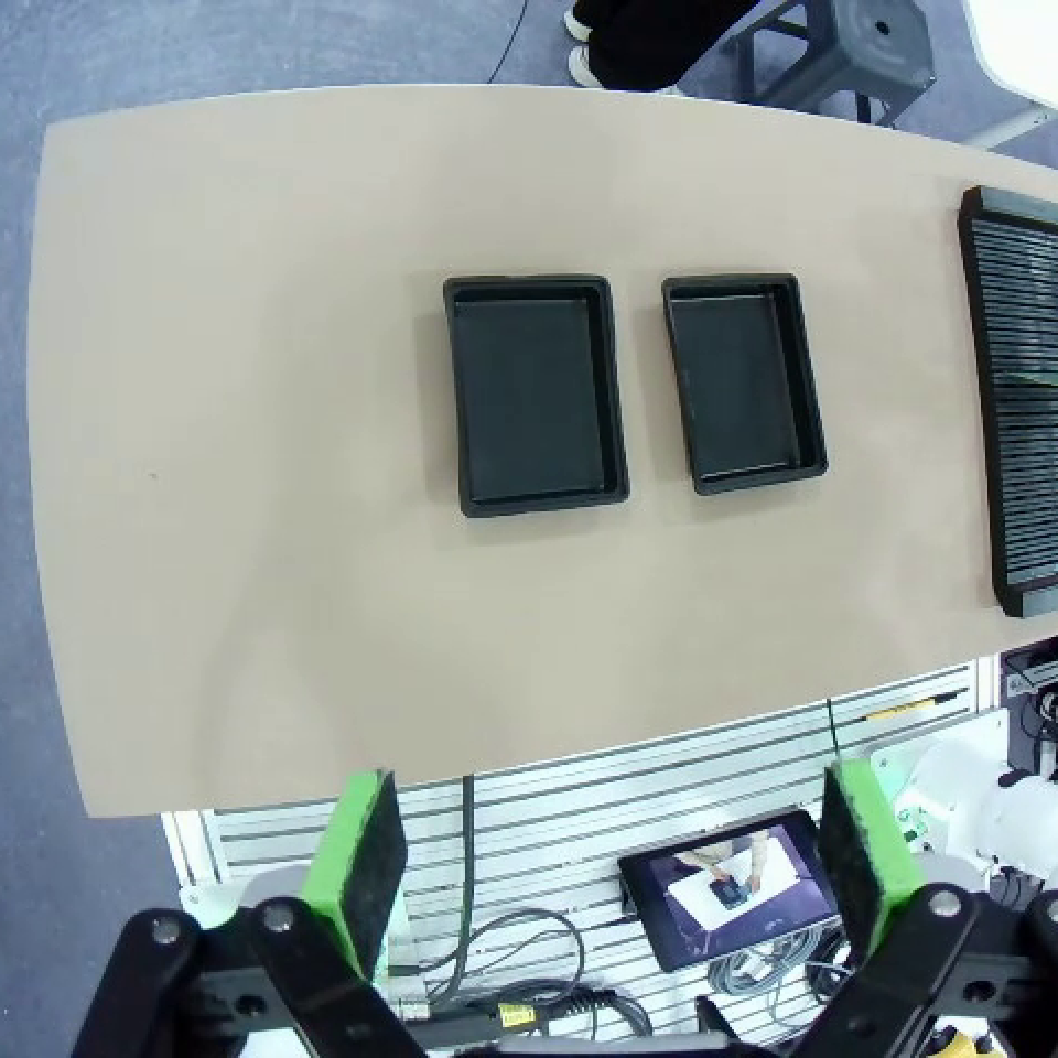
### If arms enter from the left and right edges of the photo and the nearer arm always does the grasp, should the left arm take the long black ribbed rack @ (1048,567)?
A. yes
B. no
B

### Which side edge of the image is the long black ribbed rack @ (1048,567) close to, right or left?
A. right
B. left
A

